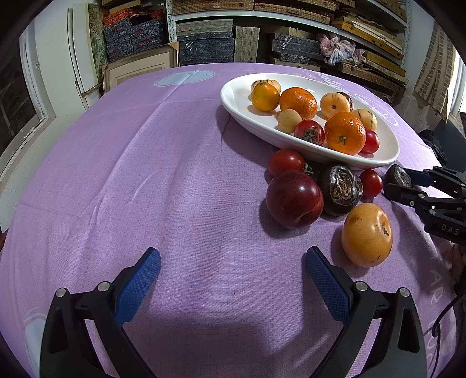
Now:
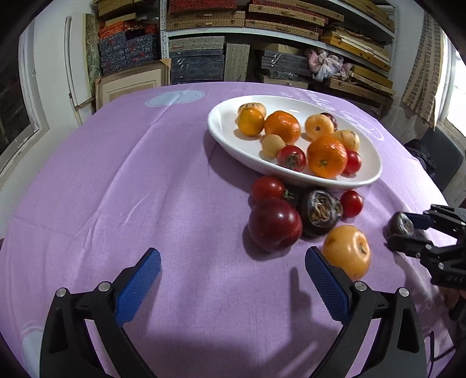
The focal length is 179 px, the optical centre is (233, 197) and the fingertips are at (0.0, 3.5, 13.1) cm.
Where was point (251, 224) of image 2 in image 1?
[269, 198]
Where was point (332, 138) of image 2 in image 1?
[351, 114]
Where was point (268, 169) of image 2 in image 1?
[286, 141]
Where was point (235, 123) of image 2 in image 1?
[249, 99]
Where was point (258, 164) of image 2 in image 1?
[276, 136]
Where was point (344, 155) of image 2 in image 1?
[363, 133]
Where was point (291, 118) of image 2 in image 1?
[307, 94]
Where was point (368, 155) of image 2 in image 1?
[385, 137]
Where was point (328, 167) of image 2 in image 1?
[347, 144]
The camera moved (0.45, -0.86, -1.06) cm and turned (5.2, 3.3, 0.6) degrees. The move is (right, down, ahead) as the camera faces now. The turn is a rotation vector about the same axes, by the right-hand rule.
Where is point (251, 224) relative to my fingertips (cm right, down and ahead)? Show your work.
Match in image 1: (269, 198)
Lens distortion: small
Without the rotation = (269, 198) rotated by (-5.2, -3.3, -0.6) degrees = (259, 214)
Parallax in y = 214 − 224 = -10 px
Pixels from centre = 214 − 197 = 17 px
Depth = (focal length × move down − pixels from centre × move ahead) ÷ parallax = (179 × (-0.86) − 17 × (-1.06)) ÷ (-10) = (-153.94 − (-18.02)) ÷ (-10) = -135.92 ÷ (-10) = 13.6 cm
Right of the camera = (x − centre x) × depth ÷ focal length = (251 − 233) × 13.6 ÷ 179 = 1.4 cm
Down from the camera = (y − centre y) × depth ÷ focal length = (224 − 197) × 13.6 ÷ 179 = 2.1 cm
From the fingertips = (right, down, depth) − fingertips = (1.4, 2.1, 13.6) − (0.0, 3.5, 13.1) = (1.4, -1.4, 0.5) cm
Between the fingers? maybe
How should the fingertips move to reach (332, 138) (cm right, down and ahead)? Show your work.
Match in image 1: (351, 114)
Lens distortion: too large to triangulate
Estimated depth ≈ 16.7 cm
Right of the camera ≈ 10.8 cm
Down from the camera ≈ -6.5 cm
From the fingertips = (right, down, depth) − fingertips = (10.8, -6.5, 16.7) − (0.0, 3.5, 13.1) = (10.8, -10.0, 3.6) cm
Between the fingers? no
